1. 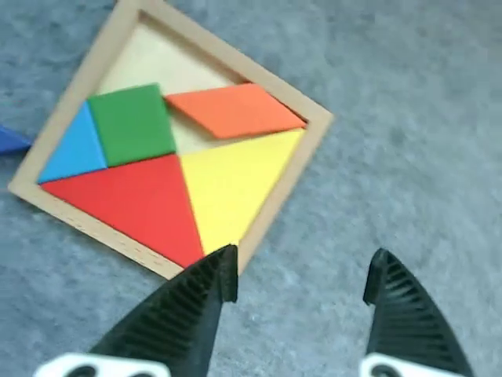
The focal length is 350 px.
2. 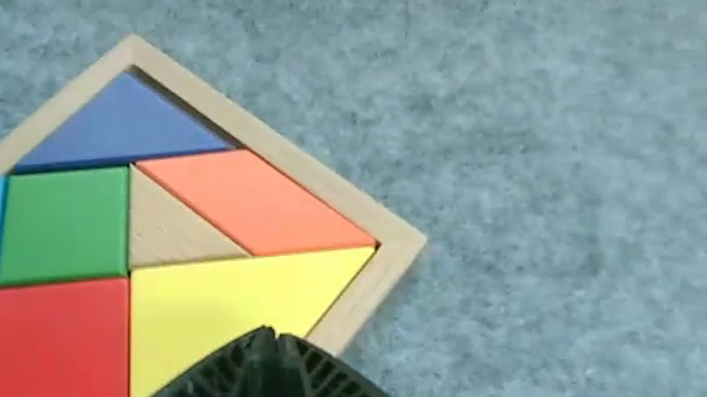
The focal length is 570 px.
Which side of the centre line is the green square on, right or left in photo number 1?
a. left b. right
a
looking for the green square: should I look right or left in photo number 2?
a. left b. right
a
